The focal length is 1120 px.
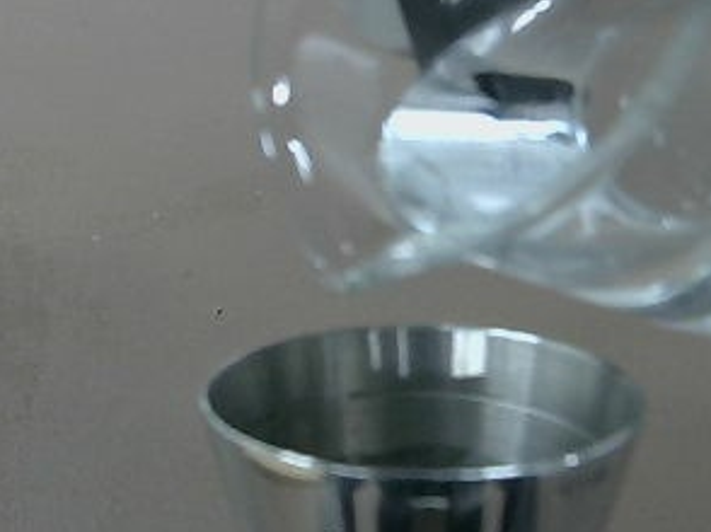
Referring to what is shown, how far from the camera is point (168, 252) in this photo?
1.214ft

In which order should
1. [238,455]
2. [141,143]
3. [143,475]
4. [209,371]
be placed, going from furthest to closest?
[141,143] → [209,371] → [143,475] → [238,455]

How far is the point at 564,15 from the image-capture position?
120mm

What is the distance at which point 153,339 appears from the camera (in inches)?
13.39

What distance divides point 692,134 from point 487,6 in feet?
0.093

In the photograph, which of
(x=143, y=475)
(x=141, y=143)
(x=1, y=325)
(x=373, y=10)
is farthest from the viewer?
(x=141, y=143)

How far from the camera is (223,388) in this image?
11.9 centimetres

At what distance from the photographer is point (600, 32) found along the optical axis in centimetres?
11.7

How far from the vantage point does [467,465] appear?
127 mm

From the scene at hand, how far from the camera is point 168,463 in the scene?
0.306 meters

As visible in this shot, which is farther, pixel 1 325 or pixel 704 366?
pixel 1 325

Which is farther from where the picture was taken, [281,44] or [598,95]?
[281,44]

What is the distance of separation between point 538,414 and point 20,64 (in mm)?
392

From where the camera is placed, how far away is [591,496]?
0.105 metres

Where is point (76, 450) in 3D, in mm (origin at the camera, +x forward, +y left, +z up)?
(311, 77, -51)

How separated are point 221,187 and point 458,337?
0.881 feet

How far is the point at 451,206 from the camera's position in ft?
0.400

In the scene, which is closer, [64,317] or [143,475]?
[143,475]

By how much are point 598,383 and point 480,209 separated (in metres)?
0.023

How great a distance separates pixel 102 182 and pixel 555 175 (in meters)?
0.306

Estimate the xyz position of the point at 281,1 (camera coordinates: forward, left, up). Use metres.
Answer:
(0.135, 0.009, 0.032)

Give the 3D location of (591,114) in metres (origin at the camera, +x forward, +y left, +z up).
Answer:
(0.117, -0.024, 0.016)

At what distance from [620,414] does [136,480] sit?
0.207 m
